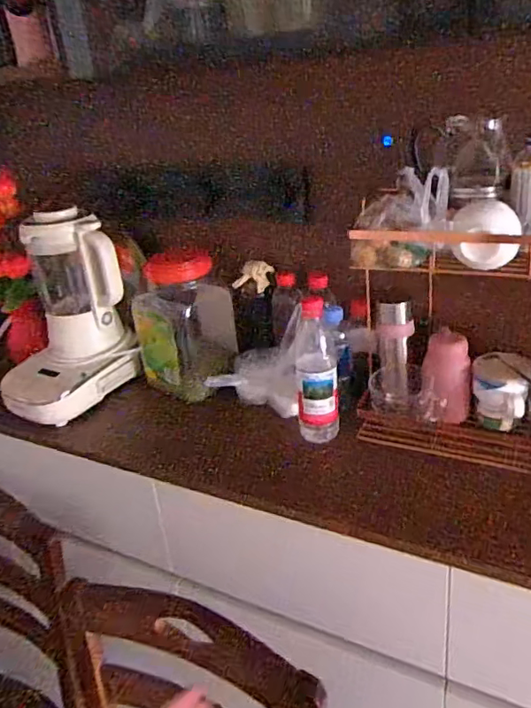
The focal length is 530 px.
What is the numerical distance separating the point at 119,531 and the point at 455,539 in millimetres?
538

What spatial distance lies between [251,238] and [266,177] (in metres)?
0.11

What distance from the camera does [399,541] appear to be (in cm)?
87.9

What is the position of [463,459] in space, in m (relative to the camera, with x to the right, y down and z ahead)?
(0.312, 0.164, 0.837)

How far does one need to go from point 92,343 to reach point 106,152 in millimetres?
372

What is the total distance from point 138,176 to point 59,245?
19.8 centimetres

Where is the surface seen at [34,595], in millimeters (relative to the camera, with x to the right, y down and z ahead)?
(-357, 369, 877)

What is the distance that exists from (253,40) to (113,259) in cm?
42.7

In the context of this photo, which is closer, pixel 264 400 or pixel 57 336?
pixel 264 400

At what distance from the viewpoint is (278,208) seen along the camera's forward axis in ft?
2.95

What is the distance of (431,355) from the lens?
83.9cm

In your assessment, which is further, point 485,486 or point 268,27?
point 485,486

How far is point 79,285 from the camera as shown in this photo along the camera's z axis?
3.273ft

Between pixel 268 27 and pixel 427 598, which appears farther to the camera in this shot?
pixel 427 598

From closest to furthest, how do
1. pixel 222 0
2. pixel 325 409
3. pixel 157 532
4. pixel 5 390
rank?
pixel 222 0
pixel 325 409
pixel 157 532
pixel 5 390

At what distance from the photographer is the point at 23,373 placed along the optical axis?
1.04 metres

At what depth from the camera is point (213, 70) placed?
2.493ft

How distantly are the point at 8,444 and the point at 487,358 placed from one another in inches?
27.59

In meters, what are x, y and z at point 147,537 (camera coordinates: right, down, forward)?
(-0.195, 0.300, 0.920)

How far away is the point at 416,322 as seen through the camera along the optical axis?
2.750ft

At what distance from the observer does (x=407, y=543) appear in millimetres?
875

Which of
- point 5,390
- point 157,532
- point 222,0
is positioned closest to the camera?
point 222,0

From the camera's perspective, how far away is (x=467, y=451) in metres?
0.83
